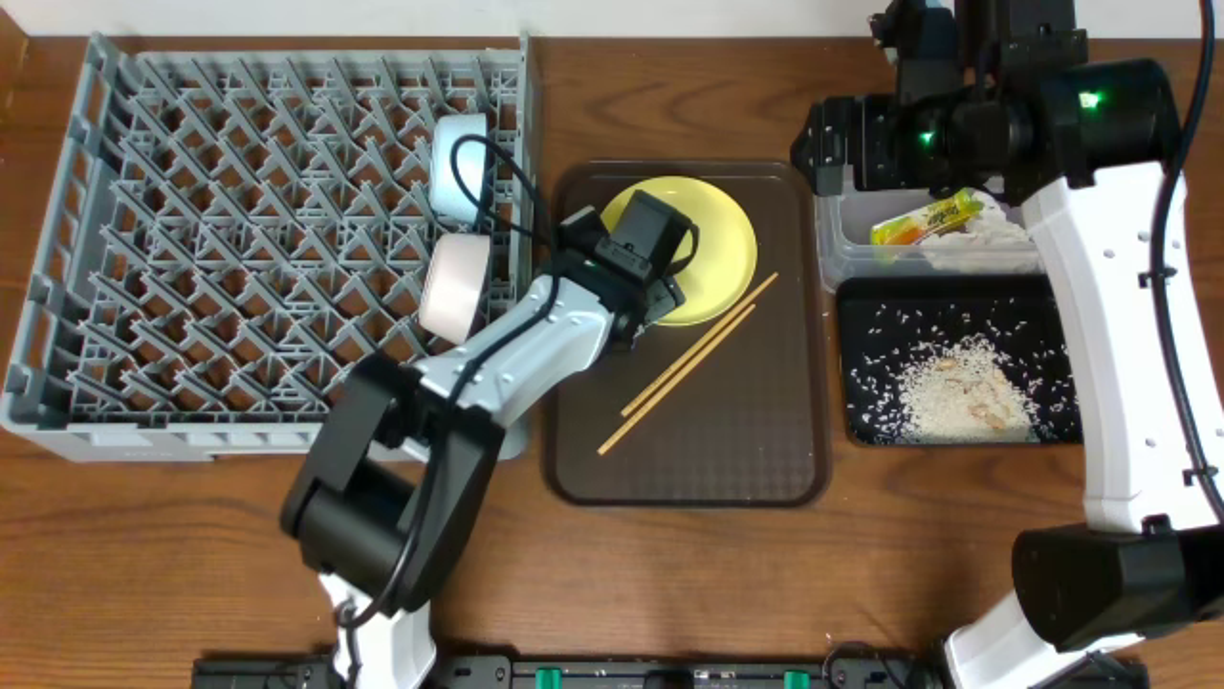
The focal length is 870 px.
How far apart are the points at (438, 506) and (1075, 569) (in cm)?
33.2
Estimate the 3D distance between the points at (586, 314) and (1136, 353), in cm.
33.2
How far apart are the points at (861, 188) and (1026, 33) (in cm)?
15.0
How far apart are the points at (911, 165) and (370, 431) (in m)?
0.396
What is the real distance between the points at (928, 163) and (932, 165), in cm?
0.3
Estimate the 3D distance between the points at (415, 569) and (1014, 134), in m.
0.390
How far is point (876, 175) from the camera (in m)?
0.607
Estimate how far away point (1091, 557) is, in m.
0.430
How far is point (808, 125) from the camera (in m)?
0.645
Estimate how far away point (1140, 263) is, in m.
0.427
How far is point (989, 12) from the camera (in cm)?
50.7
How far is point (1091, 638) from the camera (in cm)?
47.0
